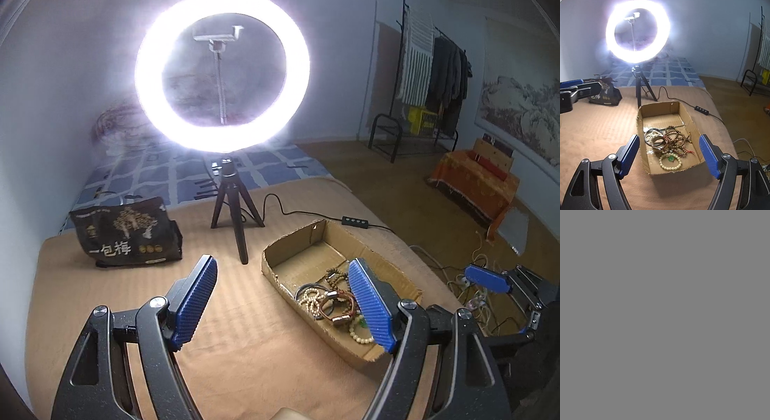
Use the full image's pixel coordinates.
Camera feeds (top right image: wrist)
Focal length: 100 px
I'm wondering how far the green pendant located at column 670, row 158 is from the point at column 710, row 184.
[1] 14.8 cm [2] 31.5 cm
[1] 14.8 cm
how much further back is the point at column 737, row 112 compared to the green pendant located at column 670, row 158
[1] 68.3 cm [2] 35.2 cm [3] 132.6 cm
[1] 68.3 cm
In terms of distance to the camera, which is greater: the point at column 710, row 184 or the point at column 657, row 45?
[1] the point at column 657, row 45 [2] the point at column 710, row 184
[1] the point at column 657, row 45
